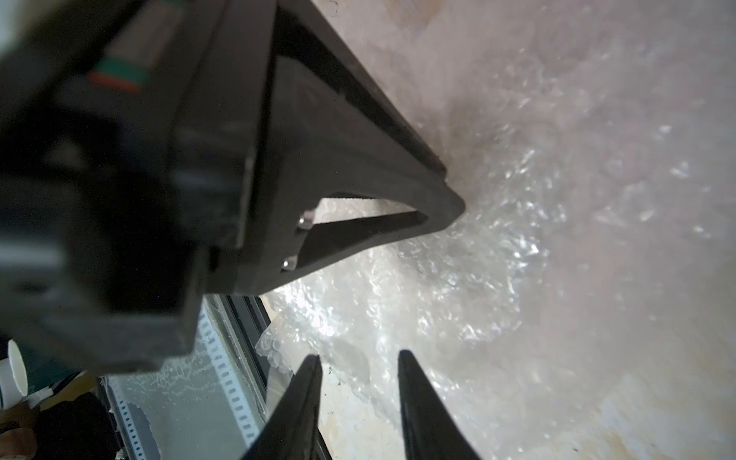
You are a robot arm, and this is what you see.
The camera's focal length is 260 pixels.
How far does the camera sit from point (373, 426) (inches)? It's roughly 9.6 in from the lens.
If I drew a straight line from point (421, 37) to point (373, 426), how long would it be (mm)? That's roughly 313 mm.
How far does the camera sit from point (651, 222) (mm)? I'd estimate 145 mm.
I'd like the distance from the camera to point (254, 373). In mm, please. Roughly 314 mm from the viewpoint.
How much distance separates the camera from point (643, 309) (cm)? Somewhere near 15.0 cm.
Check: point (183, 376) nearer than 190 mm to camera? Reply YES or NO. NO
